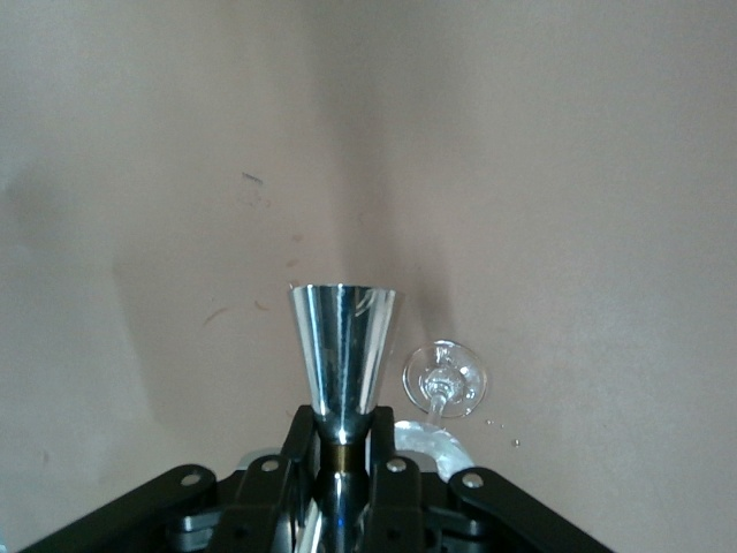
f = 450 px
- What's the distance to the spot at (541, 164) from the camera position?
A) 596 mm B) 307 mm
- B
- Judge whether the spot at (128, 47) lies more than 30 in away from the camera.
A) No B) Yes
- A
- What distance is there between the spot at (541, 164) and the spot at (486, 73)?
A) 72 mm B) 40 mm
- A
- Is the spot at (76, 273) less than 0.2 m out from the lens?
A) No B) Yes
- A
